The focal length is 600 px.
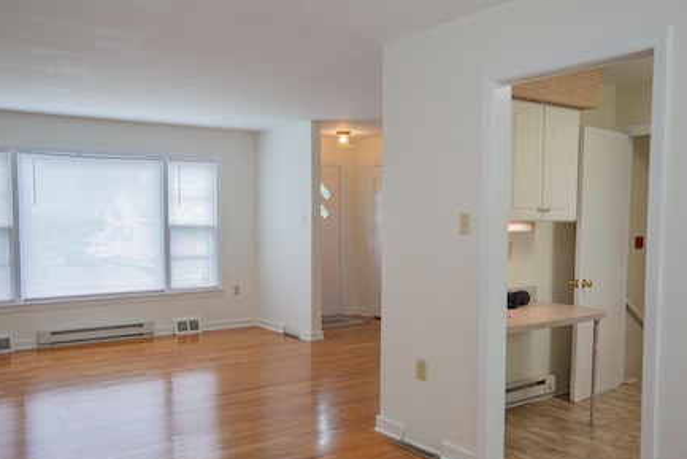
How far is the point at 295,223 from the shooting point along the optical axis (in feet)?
22.9

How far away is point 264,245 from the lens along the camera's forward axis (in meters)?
7.58

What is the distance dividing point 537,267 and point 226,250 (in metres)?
4.07

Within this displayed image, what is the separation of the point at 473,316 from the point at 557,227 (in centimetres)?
192

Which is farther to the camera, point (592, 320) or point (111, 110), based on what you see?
point (111, 110)

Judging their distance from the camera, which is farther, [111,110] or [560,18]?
[111,110]

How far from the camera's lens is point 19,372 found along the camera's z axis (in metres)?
5.19

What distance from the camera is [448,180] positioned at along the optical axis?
3342 millimetres

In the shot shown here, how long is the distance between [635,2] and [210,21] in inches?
80.6

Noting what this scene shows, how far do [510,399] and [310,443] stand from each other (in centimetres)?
160

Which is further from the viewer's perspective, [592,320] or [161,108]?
[161,108]

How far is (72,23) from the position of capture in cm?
328

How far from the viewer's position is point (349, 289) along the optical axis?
341 inches

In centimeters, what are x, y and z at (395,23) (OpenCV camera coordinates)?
(28, -111, 333)

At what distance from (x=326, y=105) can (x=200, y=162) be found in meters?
2.21

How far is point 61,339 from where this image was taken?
6.24 metres

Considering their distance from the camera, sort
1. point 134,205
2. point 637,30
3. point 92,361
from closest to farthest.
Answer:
point 637,30, point 92,361, point 134,205

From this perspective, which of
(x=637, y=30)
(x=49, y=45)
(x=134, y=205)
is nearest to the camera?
(x=637, y=30)

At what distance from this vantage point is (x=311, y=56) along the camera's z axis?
13.1 ft

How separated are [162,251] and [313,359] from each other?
2.40 m

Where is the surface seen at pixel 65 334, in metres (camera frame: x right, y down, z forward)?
(-2.97, 1.12, 6.27)

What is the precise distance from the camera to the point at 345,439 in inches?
143

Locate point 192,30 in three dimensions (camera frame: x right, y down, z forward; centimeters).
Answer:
(-86, -112, 343)
